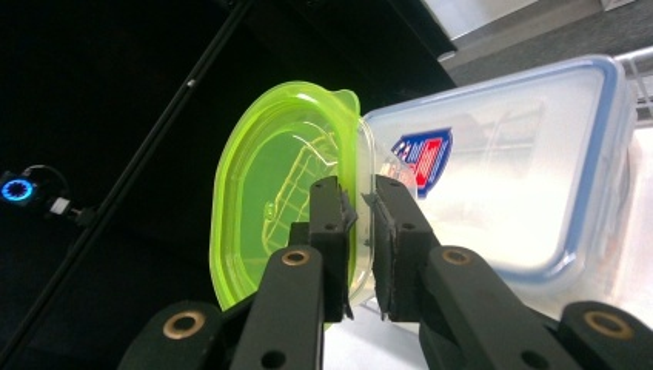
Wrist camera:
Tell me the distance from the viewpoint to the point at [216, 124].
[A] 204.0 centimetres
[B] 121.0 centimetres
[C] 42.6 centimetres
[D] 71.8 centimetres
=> [B] 121.0 centimetres
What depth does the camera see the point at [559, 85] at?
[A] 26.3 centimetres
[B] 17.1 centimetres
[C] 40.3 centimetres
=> [B] 17.1 centimetres
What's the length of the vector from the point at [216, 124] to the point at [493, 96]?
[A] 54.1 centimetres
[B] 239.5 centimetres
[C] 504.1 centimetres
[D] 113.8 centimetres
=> [D] 113.8 centimetres
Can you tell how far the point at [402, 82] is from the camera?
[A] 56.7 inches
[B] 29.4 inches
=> [A] 56.7 inches
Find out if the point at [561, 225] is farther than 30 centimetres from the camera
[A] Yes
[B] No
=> [B] No
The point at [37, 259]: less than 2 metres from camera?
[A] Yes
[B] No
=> [A] Yes
